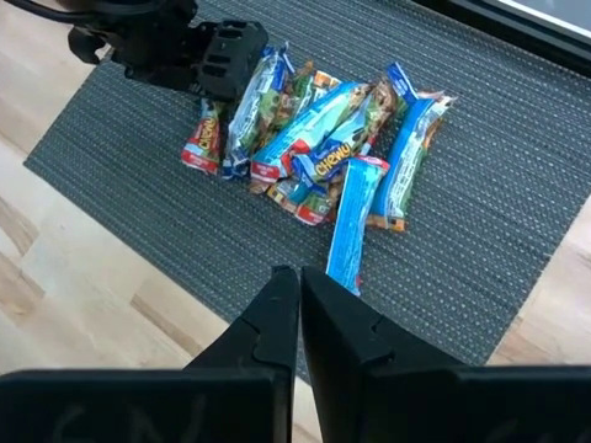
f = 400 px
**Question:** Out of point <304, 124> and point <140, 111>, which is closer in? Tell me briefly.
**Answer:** It's point <304, 124>.

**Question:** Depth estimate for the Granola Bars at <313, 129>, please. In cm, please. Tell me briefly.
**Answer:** I'd estimate 34.2 centimeters.

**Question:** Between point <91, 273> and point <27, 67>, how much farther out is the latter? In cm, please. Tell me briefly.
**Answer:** About 6.4 centimeters.

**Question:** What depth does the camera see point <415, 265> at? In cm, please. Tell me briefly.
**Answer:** Depth: 35.0 centimeters.

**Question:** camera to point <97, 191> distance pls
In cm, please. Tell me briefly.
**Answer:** About 40.3 centimeters.

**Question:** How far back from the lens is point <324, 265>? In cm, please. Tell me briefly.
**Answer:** 35.9 centimeters, roughly.

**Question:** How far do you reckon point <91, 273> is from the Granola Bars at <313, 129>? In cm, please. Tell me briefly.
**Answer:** The distance is about 25.7 centimeters.

